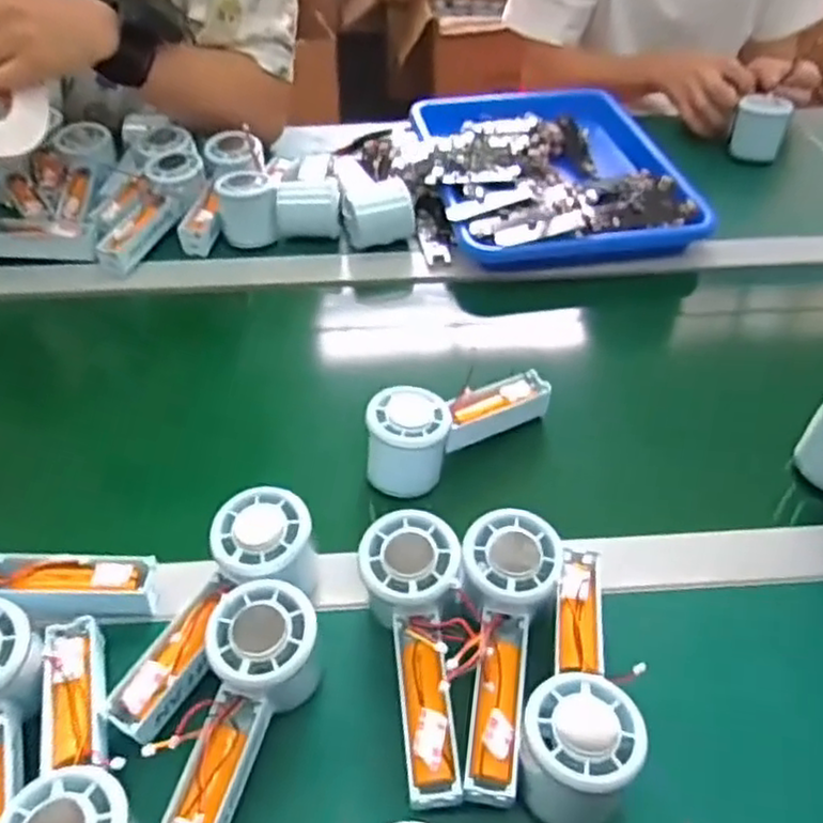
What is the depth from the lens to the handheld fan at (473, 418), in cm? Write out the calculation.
Edges: (365, 425), (549, 402)
Real size parallel to the image plane: about 13.5 cm
Apparent size = sqrt((549 - 365)^2 + (425 - 402)^2) = 185 px
Focal length: about 750 px
Depth = focal length * real size / apparent size = 750 * 13.5 / 185 = 54.7 cm
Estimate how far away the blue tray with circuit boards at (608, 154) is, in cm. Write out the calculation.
Edges: (454, 236), (715, 213)
Real size parallel to the image plane: about 27.9 cm
Apparent size = sqrt((715 - 454)^2 + (236 - 213)^2) = 262 px
Depth = focal length * real size / apparent size = 750 * 27.9 / 262 = 79.9 cm
